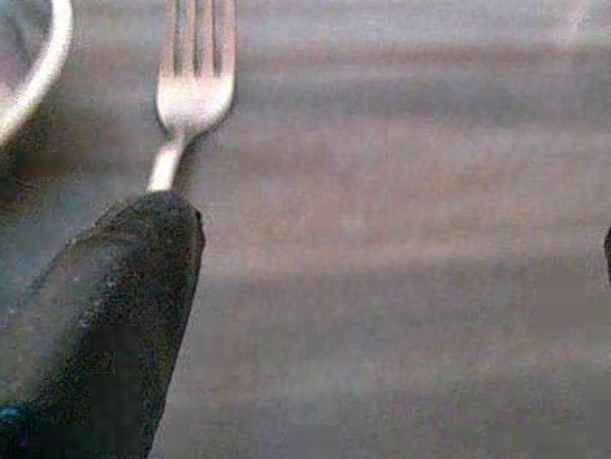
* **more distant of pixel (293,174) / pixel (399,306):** Pixel (293,174).
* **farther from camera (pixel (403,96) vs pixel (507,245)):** Pixel (403,96).
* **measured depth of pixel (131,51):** 0.20 m.
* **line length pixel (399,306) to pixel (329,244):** 0.02 m.
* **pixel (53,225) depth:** 0.16 m.
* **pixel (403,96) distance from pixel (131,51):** 0.09 m.
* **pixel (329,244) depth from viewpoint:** 0.15 m.
